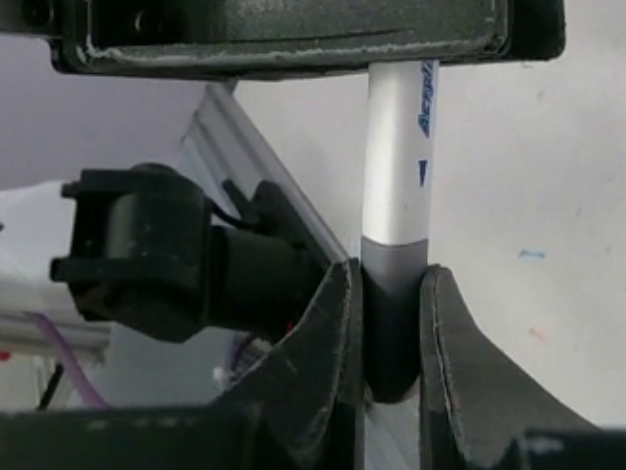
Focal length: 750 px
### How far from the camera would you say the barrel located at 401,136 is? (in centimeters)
12.9 cm

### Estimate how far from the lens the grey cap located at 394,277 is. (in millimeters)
136 mm

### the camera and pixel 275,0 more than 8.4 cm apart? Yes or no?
yes

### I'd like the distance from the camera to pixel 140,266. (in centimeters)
40.3 cm

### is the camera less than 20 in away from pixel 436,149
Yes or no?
yes

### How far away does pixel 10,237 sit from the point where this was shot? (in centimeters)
40.5 cm

